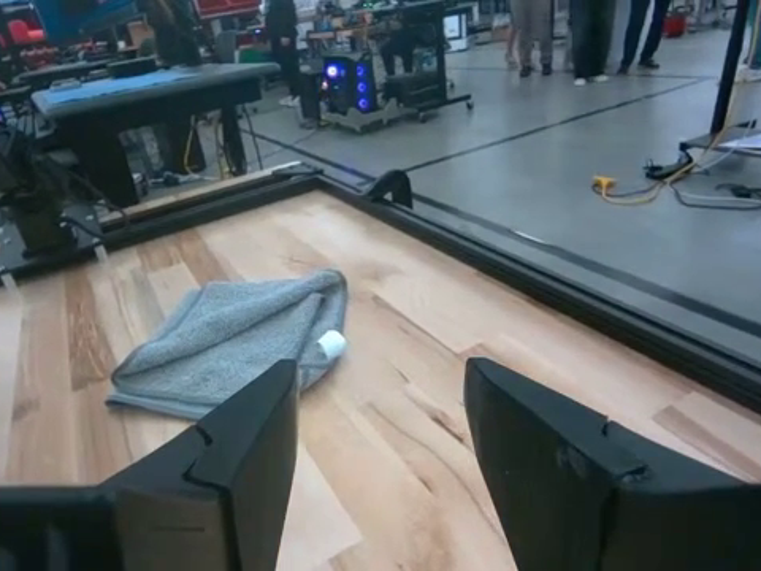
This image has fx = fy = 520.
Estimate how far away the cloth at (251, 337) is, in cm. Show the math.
True size ≈ 18.9 cm
Edges: (113, 376), (345, 311)
Size in pixels = √((345 - 113)² + (376 - 311)²) = 241 px
Depth = focal length · true size / size in pixels = 520 · 18.9 / 241 = 40.8 cm
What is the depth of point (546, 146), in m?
3.561
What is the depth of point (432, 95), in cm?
474.0
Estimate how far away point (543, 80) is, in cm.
518.6
